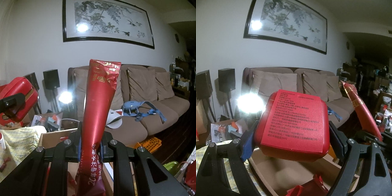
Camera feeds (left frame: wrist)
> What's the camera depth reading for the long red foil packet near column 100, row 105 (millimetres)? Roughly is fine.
107 mm
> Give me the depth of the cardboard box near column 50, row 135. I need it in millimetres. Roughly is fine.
401 mm
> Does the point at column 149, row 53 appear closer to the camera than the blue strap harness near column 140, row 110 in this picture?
nope
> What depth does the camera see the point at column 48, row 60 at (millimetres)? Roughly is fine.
1056 mm
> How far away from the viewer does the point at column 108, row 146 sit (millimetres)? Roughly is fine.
79 mm
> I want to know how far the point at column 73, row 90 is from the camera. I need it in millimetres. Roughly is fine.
1035 mm
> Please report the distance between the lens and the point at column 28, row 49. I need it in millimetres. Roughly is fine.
898 mm
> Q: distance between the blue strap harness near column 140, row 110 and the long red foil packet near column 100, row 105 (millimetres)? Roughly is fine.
981 mm
